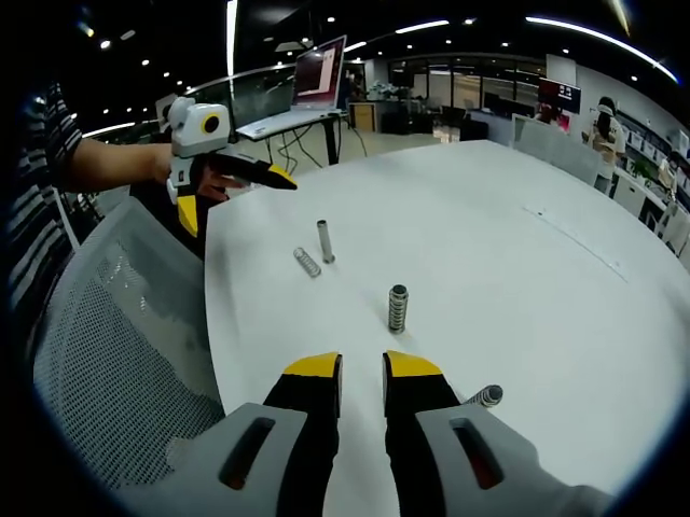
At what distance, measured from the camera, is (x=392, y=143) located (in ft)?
12.424

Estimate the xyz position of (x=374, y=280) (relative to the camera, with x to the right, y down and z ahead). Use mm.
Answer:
(23, 30, 264)

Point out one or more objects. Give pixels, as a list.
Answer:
- grey mesh chair [109,355]

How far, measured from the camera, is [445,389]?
0.069 metres

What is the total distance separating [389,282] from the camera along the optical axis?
0.258m

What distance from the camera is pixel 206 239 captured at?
14.75 inches

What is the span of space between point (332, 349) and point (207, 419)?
0.160 metres

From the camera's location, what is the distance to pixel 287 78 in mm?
4224

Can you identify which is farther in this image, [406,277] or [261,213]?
[261,213]

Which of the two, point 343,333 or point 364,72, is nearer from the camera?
point 343,333

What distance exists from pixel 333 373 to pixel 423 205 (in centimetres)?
36.4

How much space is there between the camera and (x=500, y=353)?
17.0 cm

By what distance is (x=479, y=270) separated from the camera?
258 mm

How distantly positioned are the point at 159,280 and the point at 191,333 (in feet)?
0.262

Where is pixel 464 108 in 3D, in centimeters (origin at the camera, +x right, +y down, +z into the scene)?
(252.5, -338.1, 401.8)

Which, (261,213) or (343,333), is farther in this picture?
(261,213)

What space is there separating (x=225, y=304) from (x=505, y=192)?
58.0cm

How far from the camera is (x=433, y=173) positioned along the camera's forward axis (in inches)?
20.46
